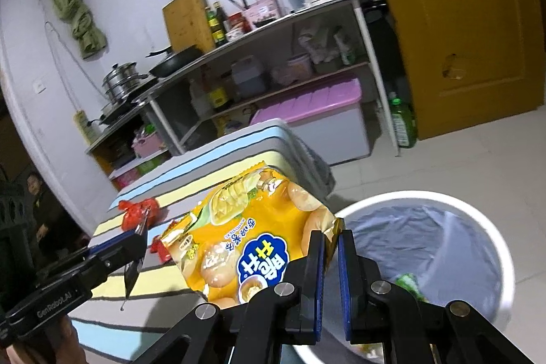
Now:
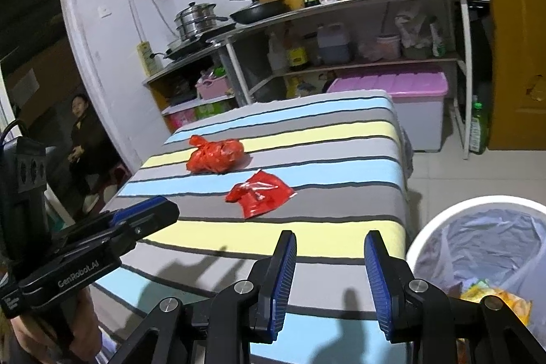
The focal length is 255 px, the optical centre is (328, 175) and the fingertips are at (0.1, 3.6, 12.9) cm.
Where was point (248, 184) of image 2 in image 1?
[162, 235]
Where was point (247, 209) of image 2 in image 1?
[162, 256]
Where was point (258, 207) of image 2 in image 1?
[170, 253]
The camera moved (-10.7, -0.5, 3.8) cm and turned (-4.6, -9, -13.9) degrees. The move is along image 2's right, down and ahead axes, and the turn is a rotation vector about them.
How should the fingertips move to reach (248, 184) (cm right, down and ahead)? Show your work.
In image 1: (162, 235)
Lens distortion: too large to triangulate
Depth ≈ 33.0 cm
Right of the camera ≈ -10.7 cm
Down from the camera ≈ 1.3 cm
Offset = (right, down, depth) - fingertips = (-10.7, 1.3, 33.0) - (0.1, 3.6, 12.9) = (-10.8, -2.3, 20.1) cm
Between the fingers? no
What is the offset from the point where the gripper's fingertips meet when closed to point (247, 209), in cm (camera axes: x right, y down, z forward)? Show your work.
In image 1: (162, 256)
Lens distortion: too large to triangulate
Depth ≈ 29.5 cm
Right of the camera ≈ -9.8 cm
Down from the camera ≈ 4.1 cm
Offset = (right, down, depth) - fingertips = (-9.8, 4.1, 29.5) - (0.1, 3.6, 12.9) = (-9.9, 0.5, 16.6) cm
Between the fingers? no
